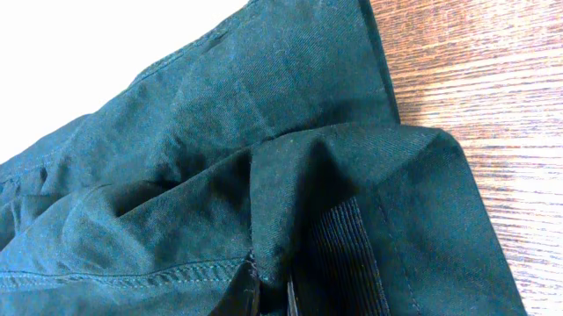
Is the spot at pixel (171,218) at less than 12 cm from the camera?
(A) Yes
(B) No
B
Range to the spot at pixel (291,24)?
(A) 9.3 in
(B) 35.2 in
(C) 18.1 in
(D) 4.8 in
D
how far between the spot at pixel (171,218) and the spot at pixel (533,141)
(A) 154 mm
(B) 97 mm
A
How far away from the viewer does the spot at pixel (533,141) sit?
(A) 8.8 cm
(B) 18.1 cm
A
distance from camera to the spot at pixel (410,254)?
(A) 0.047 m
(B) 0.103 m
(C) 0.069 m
B
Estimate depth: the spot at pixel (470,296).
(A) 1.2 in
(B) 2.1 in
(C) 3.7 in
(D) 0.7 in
C
